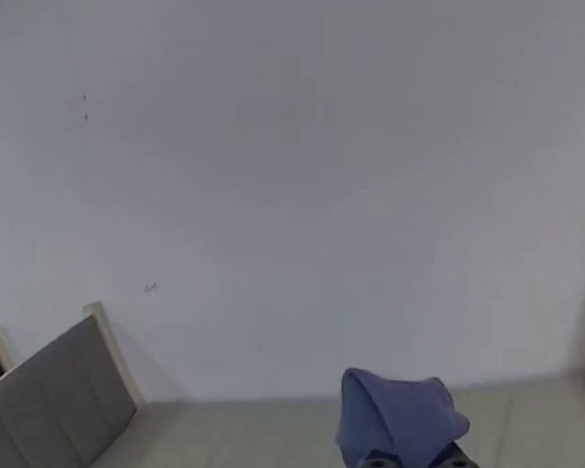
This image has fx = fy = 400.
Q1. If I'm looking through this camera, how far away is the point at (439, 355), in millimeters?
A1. 939 millimeters

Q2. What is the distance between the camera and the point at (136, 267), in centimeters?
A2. 120.0 centimeters

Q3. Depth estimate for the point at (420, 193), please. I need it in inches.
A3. 33.9 inches

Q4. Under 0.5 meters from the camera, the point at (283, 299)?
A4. no

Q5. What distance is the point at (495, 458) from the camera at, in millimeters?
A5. 650 millimeters

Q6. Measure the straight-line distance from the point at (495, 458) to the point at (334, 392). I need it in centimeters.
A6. 51.5 centimeters

